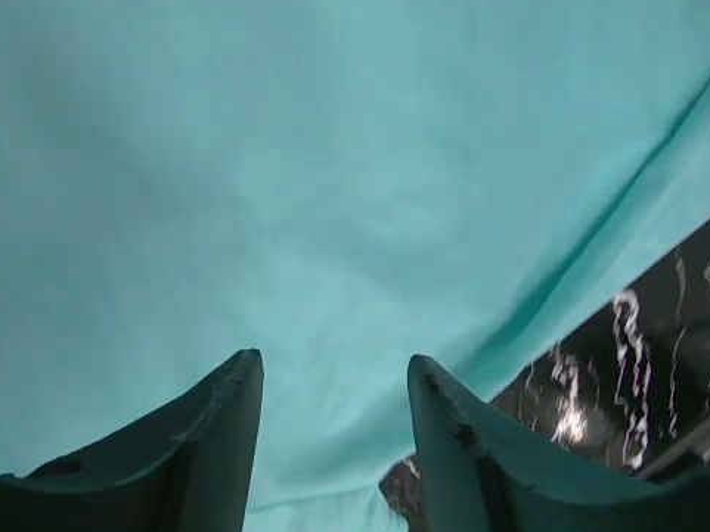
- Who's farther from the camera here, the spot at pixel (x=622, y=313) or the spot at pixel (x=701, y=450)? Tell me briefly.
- It's the spot at pixel (x=701, y=450).
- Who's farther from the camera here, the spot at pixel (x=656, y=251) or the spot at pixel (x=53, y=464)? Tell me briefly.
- It's the spot at pixel (x=656, y=251).
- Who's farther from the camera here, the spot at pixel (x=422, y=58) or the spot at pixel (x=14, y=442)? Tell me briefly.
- It's the spot at pixel (x=422, y=58).
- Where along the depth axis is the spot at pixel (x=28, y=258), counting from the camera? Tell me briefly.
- 16.8 centimetres.
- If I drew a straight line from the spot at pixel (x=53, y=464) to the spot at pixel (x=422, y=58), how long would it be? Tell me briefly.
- Roughly 18.7 centimetres in a straight line.
